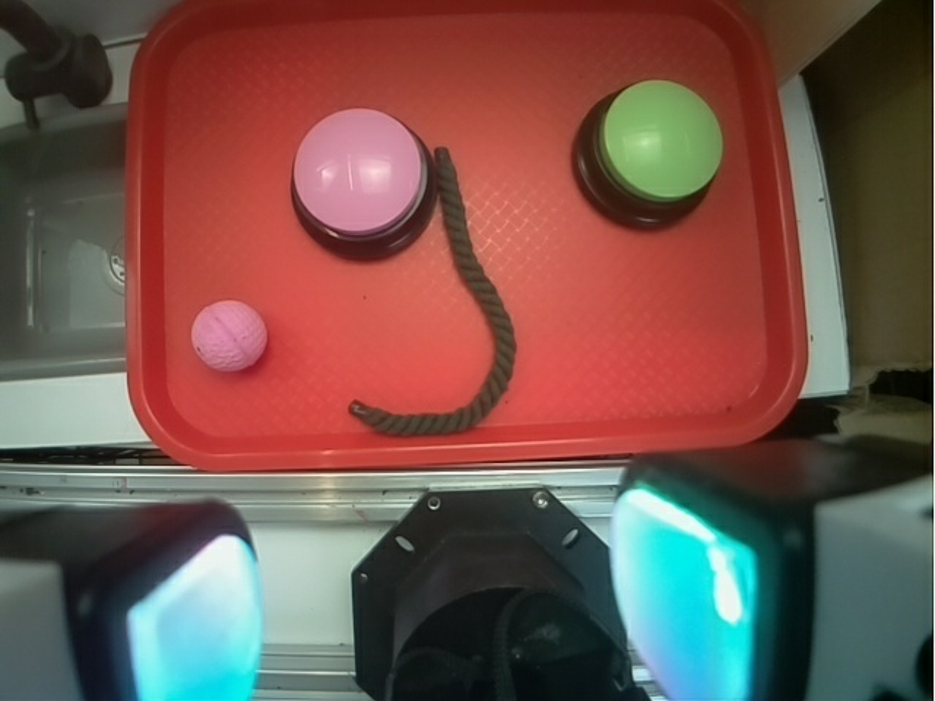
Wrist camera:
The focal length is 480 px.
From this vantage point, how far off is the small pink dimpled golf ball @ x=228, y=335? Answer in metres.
Roughly 0.269 metres
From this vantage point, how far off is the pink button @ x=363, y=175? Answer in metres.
Roughly 0.271 metres
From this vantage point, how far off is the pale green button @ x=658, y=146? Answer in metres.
Roughly 0.276 metres
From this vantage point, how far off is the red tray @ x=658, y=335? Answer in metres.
Roughly 0.301 metres
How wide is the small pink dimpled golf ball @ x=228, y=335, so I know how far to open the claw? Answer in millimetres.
Roughly 42 millimetres
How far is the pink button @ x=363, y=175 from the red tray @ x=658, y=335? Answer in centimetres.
Roughly 20.4 centimetres
